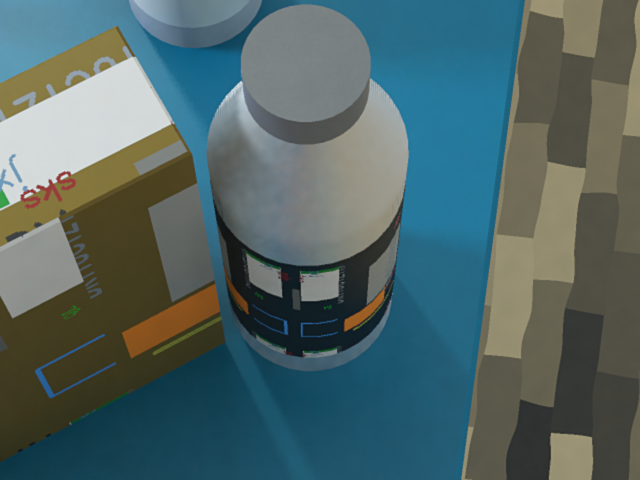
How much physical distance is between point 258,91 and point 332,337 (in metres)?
0.14

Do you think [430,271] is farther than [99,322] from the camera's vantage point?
Yes

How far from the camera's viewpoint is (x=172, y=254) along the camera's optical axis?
46.2 centimetres

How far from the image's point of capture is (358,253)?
0.46 metres

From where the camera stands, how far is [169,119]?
16.30 inches

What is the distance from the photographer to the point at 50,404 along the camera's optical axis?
0.52m

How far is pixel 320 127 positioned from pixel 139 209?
0.05 metres

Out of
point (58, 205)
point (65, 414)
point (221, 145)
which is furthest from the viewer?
point (65, 414)

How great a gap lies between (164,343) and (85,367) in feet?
0.09

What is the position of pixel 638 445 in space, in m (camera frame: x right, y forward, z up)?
(0.255, 1.403, -0.164)

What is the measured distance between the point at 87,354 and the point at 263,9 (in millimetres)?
156

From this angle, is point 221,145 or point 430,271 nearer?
point 221,145

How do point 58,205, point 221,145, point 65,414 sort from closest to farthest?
point 58,205, point 221,145, point 65,414

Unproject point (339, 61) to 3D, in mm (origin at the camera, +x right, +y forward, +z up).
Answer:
(4, 404, 41)

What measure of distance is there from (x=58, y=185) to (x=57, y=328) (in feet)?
0.22

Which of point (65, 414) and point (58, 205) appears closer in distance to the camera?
point (58, 205)

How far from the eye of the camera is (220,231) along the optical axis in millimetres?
479

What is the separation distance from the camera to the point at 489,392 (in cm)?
141.9

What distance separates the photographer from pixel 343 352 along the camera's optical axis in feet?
1.77

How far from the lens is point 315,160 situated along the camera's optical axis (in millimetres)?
420

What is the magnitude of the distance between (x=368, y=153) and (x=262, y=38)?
0.140 feet

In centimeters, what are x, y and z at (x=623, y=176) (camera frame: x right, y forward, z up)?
(25.7, 148.4, 5.4)

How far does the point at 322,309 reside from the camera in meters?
0.49
